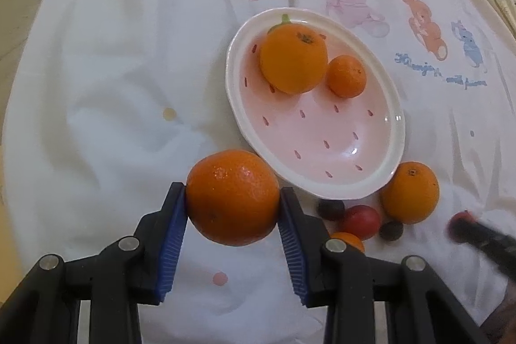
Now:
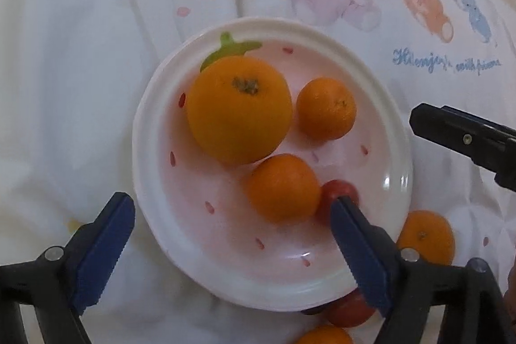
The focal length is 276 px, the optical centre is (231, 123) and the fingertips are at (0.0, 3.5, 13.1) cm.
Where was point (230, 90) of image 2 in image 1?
[294, 38]
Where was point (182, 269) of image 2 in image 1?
[253, 147]
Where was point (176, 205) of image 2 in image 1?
[247, 110]
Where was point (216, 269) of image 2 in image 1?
[273, 157]
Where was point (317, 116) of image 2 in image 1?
[341, 74]
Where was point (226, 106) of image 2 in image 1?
[291, 46]
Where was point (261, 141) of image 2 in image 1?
[310, 74]
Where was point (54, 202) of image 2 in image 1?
[155, 91]
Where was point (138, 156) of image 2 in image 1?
[228, 71]
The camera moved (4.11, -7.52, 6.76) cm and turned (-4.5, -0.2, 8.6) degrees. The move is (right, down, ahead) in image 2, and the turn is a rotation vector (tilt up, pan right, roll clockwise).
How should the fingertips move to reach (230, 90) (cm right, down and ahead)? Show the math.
Same point in image 1: (294, 38)
Lens distortion: too large to triangulate
Depth by eye ≈ 13.9 cm
Right of the camera = (x - centre x) · depth / focal length = (230 - 231) · 13.9 / 276 = -0.1 cm
Down from the camera = (y - centre y) · depth / focal length = (90 - 123) · 13.9 / 276 = -1.7 cm
From the fingertips = (right, down, depth) - fingertips = (-0.1, -1.7, 13.9) - (0.0, 3.5, 13.1) = (-0.1, -5.2, 0.8) cm
Would the fingertips close on that exact spot? no
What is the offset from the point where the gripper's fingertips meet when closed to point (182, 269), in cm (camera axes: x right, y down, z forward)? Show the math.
Same point in image 1: (253, 147)
Lens distortion: too large to triangulate
Depth by eye ≈ 12.4 cm
Right of the camera ≈ -2.5 cm
Down from the camera ≈ 7.4 cm
From the fingertips = (right, down, depth) - fingertips = (-2.5, 7.4, 12.4) - (0.0, 3.5, 13.1) = (-2.5, 3.9, -0.7) cm
Would the fingertips close on that exact spot? no
